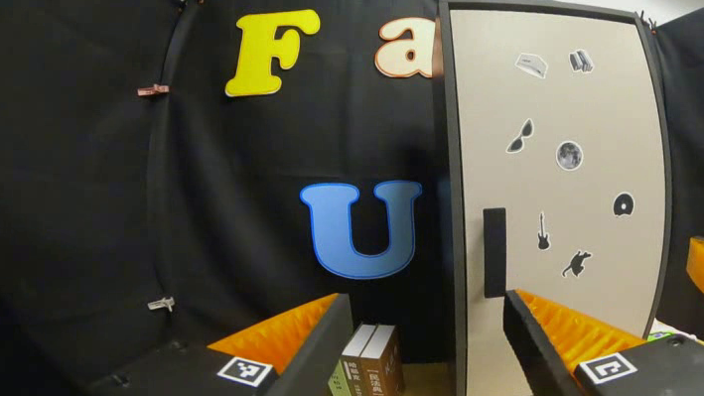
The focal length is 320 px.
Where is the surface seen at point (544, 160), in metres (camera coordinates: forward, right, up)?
(0.389, 0.272, 0.054)

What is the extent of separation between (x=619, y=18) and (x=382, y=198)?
762 mm

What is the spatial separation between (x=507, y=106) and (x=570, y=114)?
4.04 inches

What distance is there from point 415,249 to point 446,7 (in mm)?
703

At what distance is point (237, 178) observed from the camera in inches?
34.36

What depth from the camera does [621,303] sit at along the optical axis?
36.8cm

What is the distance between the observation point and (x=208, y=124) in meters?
0.859

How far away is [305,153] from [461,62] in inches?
22.08

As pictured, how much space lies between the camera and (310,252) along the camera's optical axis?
888mm

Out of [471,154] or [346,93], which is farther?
[346,93]

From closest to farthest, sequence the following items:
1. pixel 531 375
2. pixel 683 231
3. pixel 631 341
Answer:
pixel 631 341, pixel 531 375, pixel 683 231

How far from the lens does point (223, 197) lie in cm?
86.4

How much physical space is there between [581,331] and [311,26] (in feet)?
3.416

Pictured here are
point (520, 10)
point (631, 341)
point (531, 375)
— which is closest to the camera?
point (631, 341)

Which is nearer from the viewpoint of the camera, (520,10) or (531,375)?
(531,375)

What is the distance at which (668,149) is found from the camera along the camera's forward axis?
1.052ft

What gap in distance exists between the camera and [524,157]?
396 mm

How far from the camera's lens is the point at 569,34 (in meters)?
0.355

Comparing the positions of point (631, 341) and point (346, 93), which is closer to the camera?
point (631, 341)

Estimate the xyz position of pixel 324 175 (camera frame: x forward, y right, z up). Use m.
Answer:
(0.881, -0.078, 0.070)

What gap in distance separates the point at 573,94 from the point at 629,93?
0.376 feet

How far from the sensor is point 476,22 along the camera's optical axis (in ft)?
1.294

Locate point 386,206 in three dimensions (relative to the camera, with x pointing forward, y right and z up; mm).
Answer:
(881, 95, -29)
